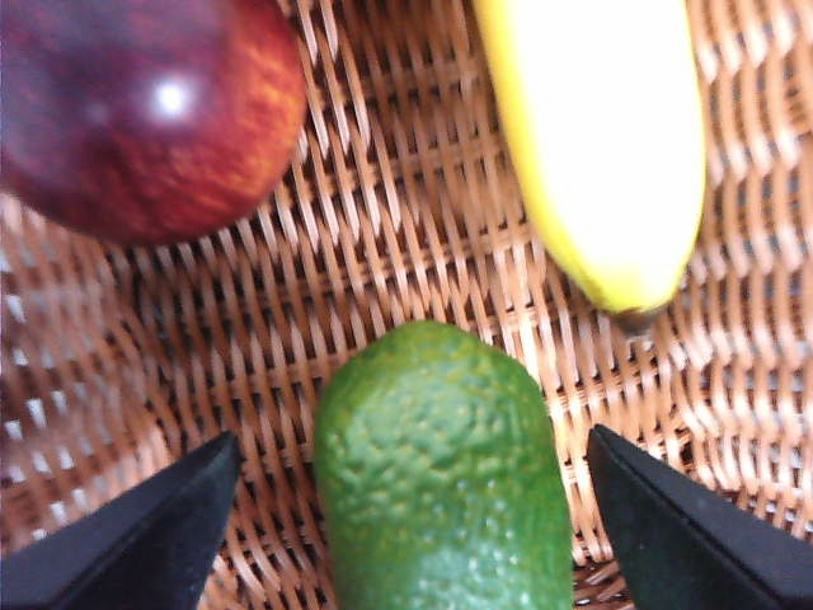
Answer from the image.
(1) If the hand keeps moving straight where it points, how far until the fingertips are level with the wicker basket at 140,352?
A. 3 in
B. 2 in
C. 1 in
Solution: C. 1 in
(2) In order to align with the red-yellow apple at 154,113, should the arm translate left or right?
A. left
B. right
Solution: A. left
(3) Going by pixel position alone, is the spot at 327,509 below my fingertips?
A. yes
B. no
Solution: A. yes
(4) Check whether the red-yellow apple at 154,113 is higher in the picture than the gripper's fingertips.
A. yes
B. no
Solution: A. yes
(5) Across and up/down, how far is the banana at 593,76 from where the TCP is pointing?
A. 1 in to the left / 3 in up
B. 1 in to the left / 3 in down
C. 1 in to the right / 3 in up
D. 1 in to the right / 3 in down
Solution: C. 1 in to the right / 3 in up
